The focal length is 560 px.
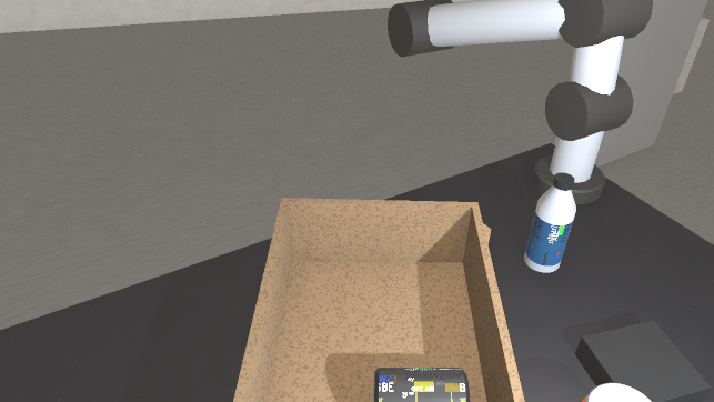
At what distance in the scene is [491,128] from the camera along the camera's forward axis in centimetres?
255.3

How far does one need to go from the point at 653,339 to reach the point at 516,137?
1.853m

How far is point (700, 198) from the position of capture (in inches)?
83.23

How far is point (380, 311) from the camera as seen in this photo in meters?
0.824

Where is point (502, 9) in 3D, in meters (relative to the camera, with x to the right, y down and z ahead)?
(0.263, -0.345, 0.991)

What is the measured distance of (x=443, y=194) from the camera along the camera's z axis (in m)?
1.068

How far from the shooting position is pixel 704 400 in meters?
0.696

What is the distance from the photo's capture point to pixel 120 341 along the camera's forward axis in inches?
31.07

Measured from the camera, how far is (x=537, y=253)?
2.878 feet

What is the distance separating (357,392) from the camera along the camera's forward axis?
71.3 centimetres

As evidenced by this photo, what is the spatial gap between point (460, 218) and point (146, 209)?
4.917ft

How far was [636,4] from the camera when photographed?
0.867m

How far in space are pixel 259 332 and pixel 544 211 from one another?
1.512ft

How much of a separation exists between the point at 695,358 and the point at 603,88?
45.9 centimetres

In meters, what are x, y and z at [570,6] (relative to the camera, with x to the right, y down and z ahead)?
(0.353, -0.322, 0.900)

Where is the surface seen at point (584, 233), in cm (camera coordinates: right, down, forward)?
(41.1, 5.9, 97.3)
